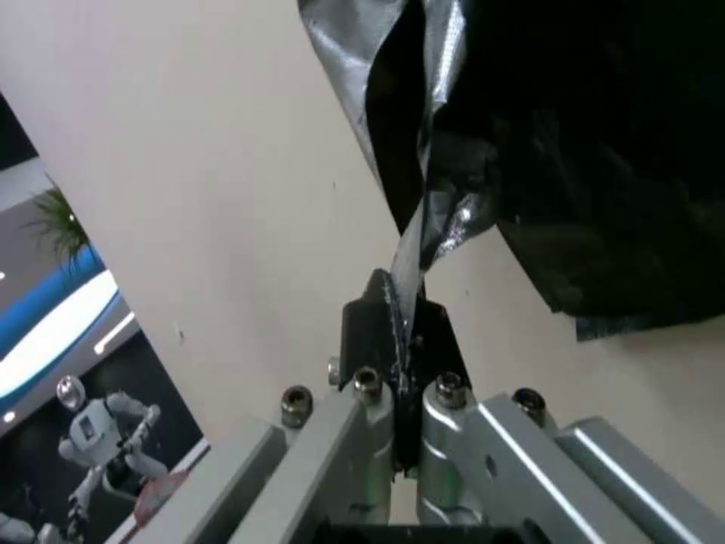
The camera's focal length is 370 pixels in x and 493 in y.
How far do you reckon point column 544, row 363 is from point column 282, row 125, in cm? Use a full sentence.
The straight-line distance between point column 544, row 363 and point column 282, row 125 is 41.3 centimetres.
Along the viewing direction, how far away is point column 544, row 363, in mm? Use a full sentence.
From the viewpoint of this photo, point column 544, row 363 is 425 millimetres away.
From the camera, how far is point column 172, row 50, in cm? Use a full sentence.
Measured from the camera, point column 172, row 50 is 60.5 centimetres away.
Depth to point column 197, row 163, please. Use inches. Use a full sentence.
Seen from the camera, point column 197, row 163 lies at a depth of 28.0 inches.
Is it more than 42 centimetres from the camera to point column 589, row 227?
No.
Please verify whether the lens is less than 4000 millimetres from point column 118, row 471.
Yes.
